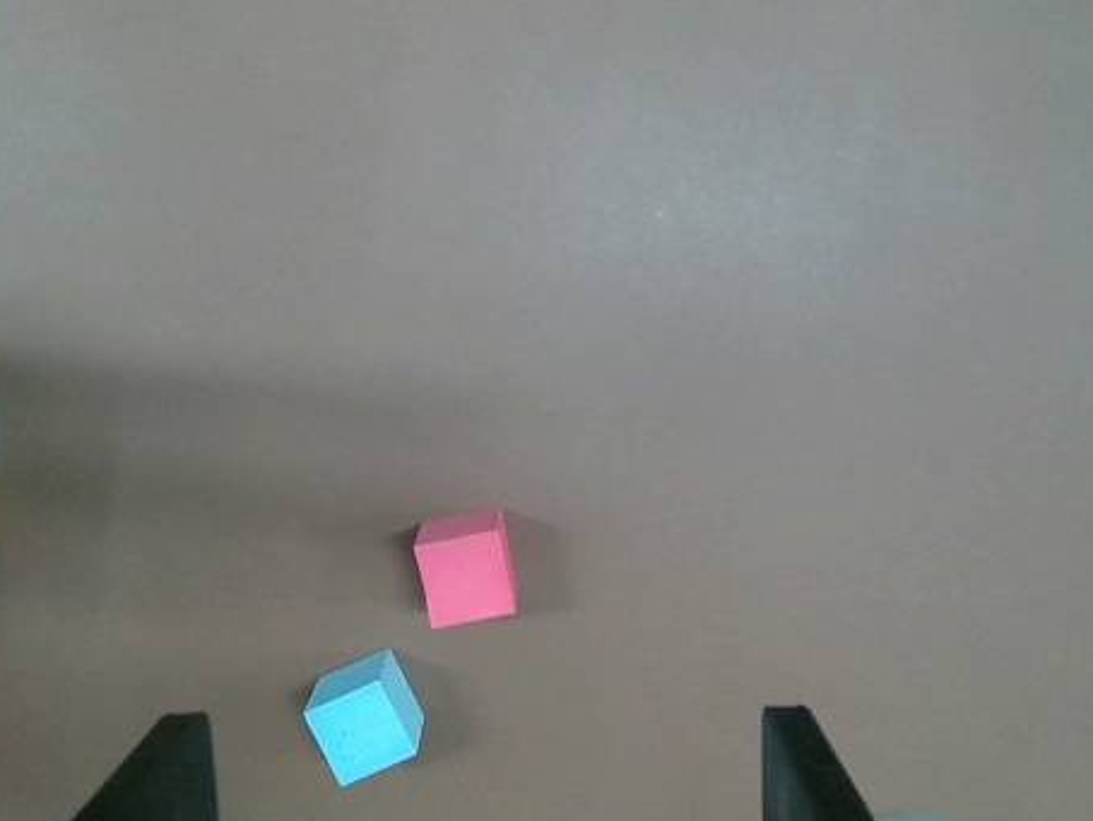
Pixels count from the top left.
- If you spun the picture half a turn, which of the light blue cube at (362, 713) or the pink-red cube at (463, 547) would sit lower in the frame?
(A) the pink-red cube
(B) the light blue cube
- A
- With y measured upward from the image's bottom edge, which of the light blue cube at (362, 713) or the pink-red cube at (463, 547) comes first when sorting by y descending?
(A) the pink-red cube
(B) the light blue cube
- A
